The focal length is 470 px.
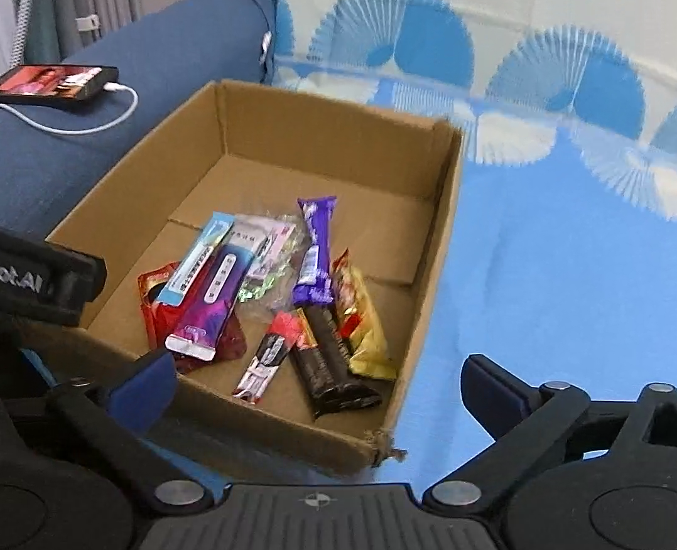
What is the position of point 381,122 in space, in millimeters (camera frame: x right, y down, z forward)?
(45, -154, 460)

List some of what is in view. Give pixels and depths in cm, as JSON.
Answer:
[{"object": "blue stick", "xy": [198, 259], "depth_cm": 39.9}, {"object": "yellow-red snack", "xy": [362, 309], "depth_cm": 37.2}]

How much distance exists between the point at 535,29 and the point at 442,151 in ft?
1.130

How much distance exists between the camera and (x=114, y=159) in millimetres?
420

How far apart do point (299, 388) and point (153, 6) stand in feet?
3.466

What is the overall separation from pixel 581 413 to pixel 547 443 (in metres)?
0.014

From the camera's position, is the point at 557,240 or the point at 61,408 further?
the point at 557,240

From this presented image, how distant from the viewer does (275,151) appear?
1.732 ft

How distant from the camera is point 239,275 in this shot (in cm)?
39.2

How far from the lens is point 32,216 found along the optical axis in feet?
1.125

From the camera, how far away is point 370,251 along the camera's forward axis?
0.456 metres

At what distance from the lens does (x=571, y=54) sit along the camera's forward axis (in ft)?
1.982

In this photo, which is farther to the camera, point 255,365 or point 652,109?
point 652,109

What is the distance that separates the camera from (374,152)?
1.605 ft

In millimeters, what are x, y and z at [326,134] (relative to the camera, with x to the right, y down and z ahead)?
(-12, -151, 491)

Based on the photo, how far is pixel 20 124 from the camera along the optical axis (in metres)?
0.362

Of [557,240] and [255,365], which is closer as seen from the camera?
[255,365]

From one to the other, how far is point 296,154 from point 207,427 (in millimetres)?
341
